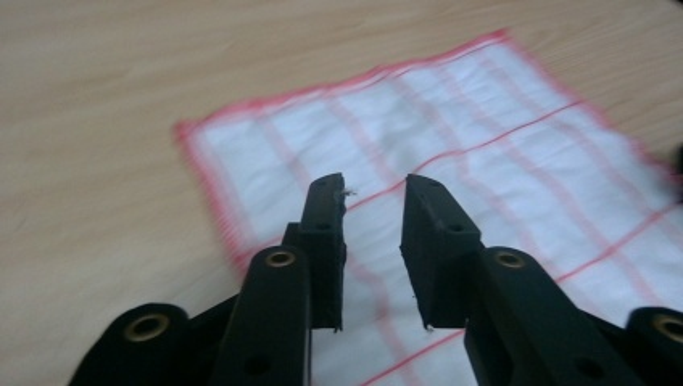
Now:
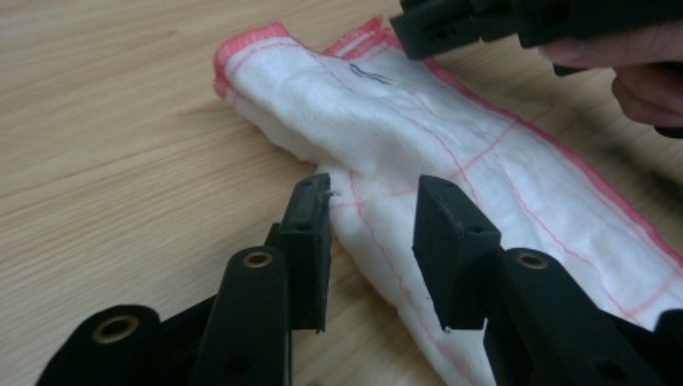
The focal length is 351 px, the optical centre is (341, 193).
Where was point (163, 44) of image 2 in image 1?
[349, 31]
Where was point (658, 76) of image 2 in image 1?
out of view
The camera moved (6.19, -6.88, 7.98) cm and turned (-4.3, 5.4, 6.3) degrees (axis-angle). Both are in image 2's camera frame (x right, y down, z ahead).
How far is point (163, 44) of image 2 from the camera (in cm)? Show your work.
Same point in image 1: (349, 31)
Lens distortion: small
Corrected for the turn = (349, 31) rotated by (4.3, -5.4, -6.3) degrees = (295, -1)
Parallax in x = 295 - 163 = 132 px
Pixels from centre = 295 - 341 = -46 px
Depth = (focal length × move right - pixels from centre × move ahead) / parallax = (351 × 6.19 - (-46) × 7.98) / 132 = (2172.69 - (-367.08)) / 132 = 2539.77 / 132 = 19.2 cm
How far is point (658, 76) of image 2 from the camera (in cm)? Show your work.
Same point in image 1: out of view, so can't triangulate
Depth ≈ 15.0 cm
